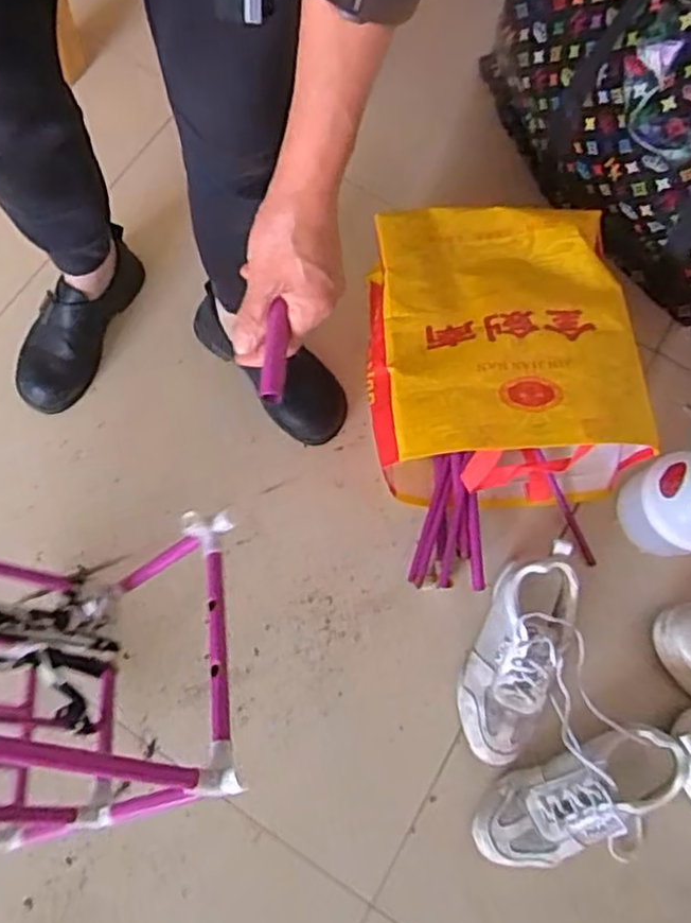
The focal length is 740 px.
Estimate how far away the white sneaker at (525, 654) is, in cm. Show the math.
Edges: (563, 543), (479, 760)
True size across the view ≈ 27.6 cm
Size in pixels = √((563 − 479)² + (760 − 543)²) = 233 px
Depth = focal length × true size ÷ size in pixels = 740 × 27.6 ÷ 233 = 87.7 cm
